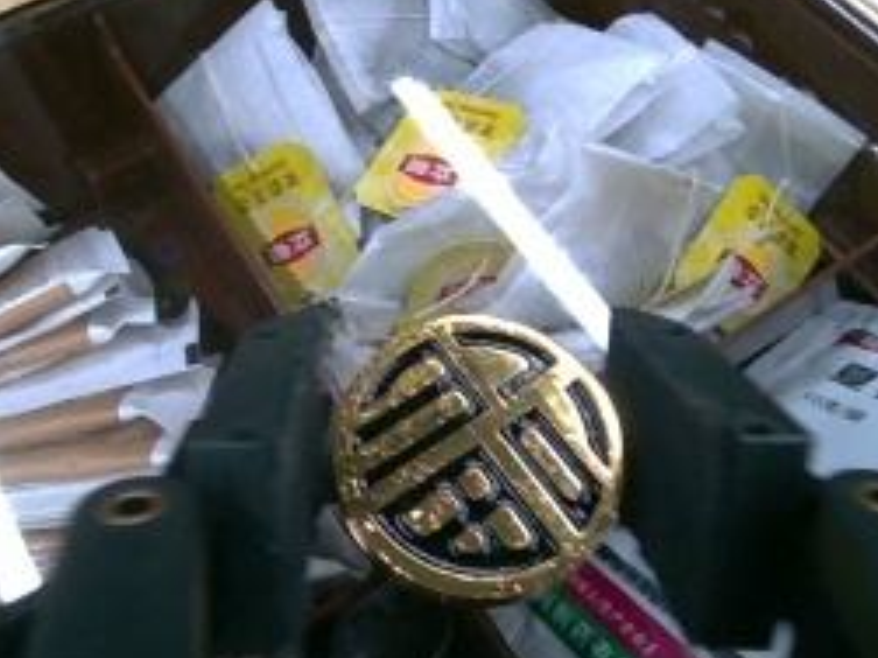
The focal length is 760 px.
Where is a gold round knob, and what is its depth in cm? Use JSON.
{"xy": [480, 460], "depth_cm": 8.7}
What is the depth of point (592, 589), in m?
0.128
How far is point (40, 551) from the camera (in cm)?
11.0
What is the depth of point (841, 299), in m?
0.166
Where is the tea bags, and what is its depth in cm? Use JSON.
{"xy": [568, 124], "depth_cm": 14.5}
